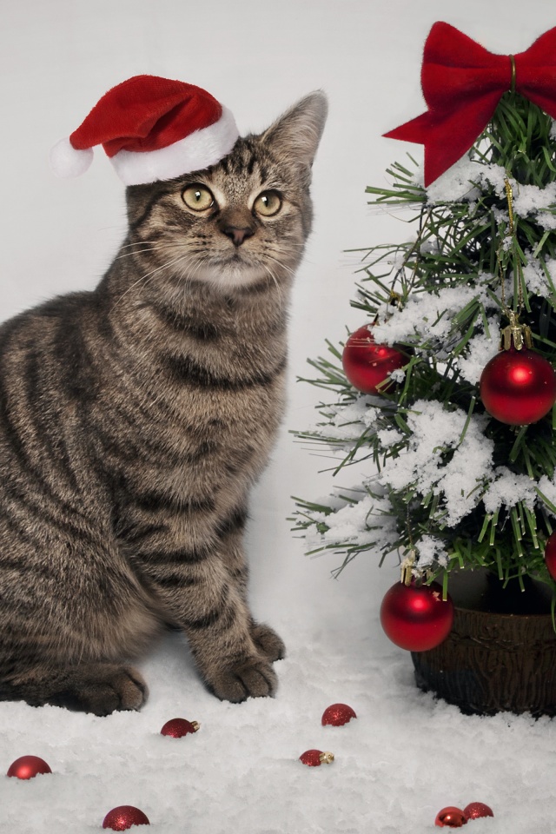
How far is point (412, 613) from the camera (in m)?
0.878
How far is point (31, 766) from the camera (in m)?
0.872
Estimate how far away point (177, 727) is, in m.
0.924
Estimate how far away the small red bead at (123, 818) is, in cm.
82.9
